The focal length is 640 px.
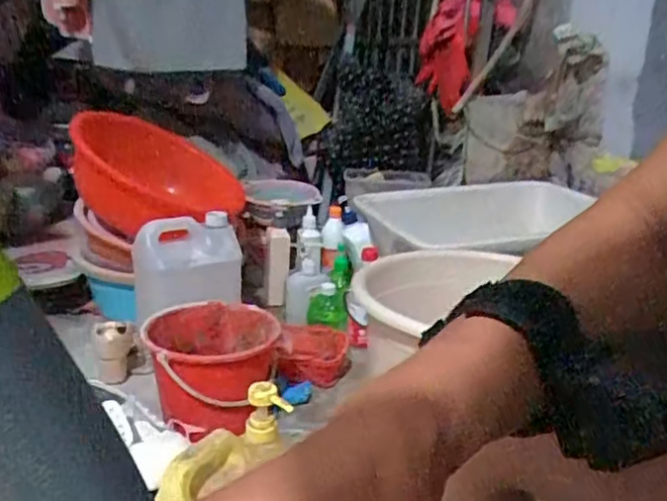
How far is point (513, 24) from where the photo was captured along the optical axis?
1841mm

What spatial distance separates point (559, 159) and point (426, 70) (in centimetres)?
46.7

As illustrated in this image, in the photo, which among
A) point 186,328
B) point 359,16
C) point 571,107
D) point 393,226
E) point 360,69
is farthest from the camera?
point 359,16

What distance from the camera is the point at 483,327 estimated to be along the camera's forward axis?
247mm

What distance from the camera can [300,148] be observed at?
5.734 feet

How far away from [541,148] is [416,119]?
0.360 meters

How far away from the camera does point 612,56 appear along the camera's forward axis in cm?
169.5

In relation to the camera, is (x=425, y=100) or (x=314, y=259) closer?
(x=314, y=259)

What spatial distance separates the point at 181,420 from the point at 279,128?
1106mm

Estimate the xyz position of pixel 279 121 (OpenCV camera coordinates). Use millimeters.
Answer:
(-155, -370, 1828)

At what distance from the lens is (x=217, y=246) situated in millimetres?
1124

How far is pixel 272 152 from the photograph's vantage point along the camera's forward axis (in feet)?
5.957

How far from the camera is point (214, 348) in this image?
105.6 cm

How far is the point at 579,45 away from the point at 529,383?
1632mm

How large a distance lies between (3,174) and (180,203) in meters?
0.584

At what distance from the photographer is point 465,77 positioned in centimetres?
179.4

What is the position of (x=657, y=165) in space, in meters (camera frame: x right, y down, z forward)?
(0.159, -0.042, 0.313)

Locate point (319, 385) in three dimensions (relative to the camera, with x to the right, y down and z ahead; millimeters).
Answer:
(-25, 235, 1110)

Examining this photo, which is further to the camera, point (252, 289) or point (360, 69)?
point (360, 69)

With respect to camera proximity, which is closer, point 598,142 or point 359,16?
point 598,142

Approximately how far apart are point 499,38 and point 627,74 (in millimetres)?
366

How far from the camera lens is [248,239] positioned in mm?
1394

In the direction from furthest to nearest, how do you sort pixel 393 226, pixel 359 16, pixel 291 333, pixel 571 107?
pixel 359 16
pixel 571 107
pixel 393 226
pixel 291 333
